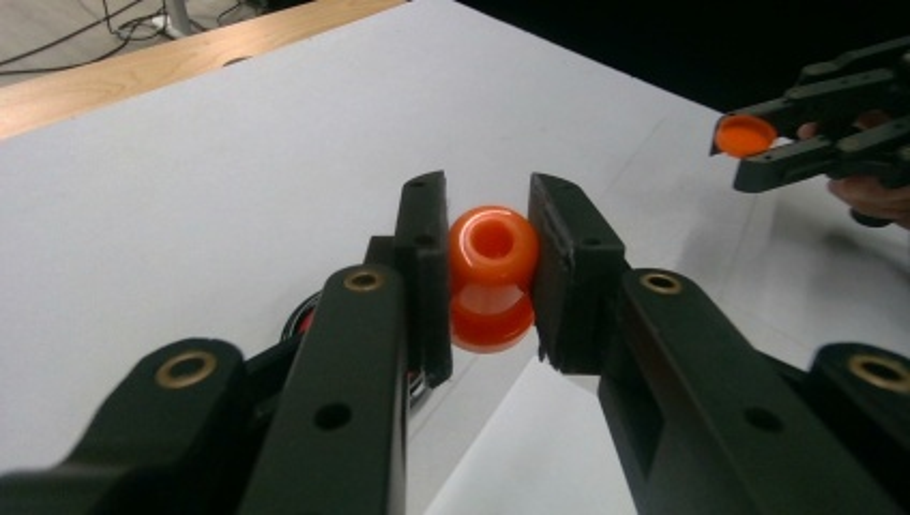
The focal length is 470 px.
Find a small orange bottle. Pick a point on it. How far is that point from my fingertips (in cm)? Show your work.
Where the fingertips would meet: at (475, 237), depth ≈ 10.8 cm
Small orange bottle: at (490, 234), depth ≈ 10.2 cm
Forward = object depth − fingertip depth = 10.2 − 10.8 = -0.6 cm
Right of the fingertips ≈ 0.3 cm
Down from the fingertips ≈ 0.0 cm
Straight-line distance = √(forward² + right² + down²) = √((-0.6)² + 0.3² + 0.0²) = 0.7 cm
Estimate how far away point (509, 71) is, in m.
0.432
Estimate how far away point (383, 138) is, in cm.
33.0
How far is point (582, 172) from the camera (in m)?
0.341
